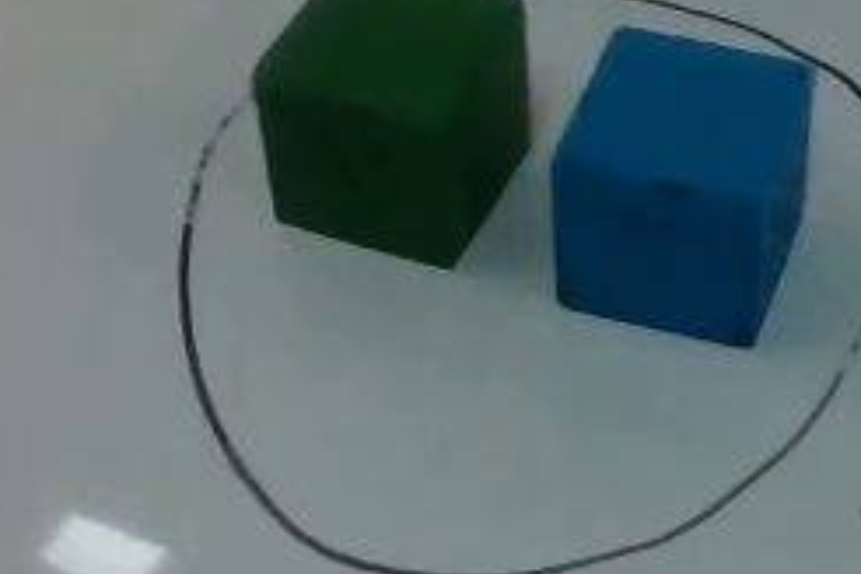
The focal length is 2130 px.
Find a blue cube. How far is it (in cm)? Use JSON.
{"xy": [680, 173], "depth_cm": 46.7}
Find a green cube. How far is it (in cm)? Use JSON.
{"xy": [390, 89], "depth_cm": 48.6}
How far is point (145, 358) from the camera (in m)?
0.50
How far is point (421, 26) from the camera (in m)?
0.50
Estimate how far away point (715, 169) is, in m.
0.47
